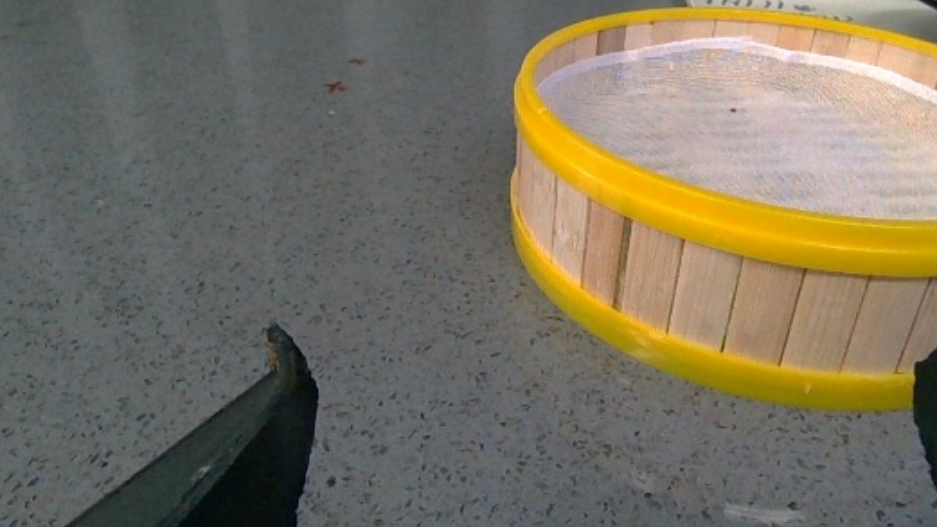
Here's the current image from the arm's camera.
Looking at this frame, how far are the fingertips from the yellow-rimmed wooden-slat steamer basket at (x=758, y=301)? Close to 11.7 cm.
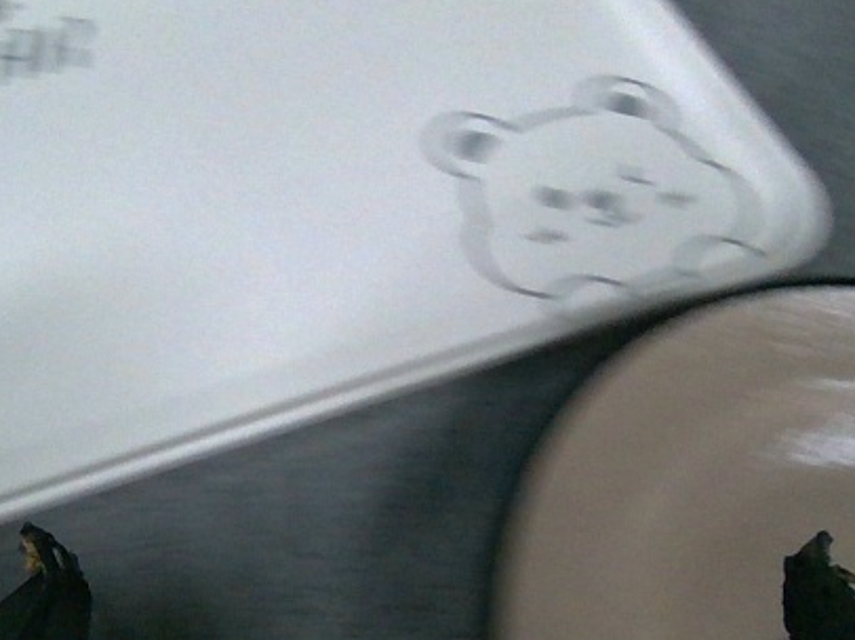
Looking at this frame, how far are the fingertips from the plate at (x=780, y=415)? Close to 18.0 cm.
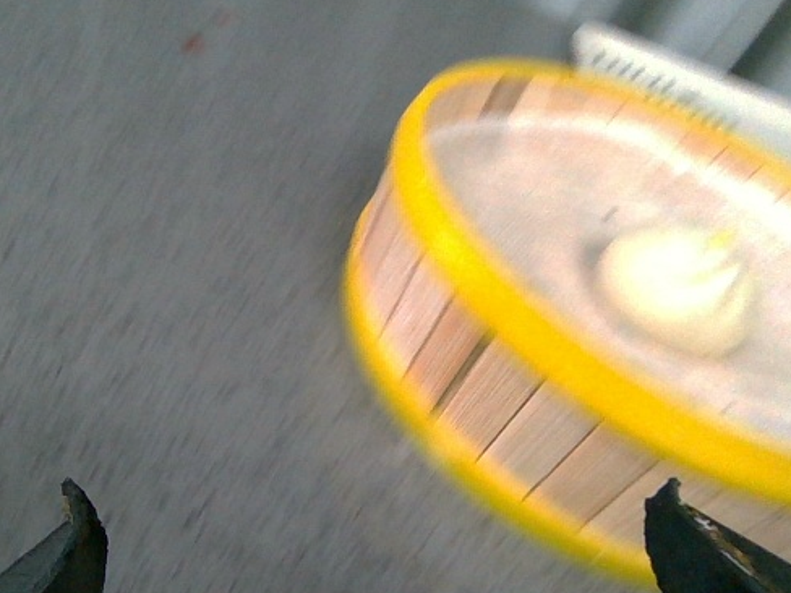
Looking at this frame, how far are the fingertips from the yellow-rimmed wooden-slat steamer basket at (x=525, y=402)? Close to 9.1 cm.
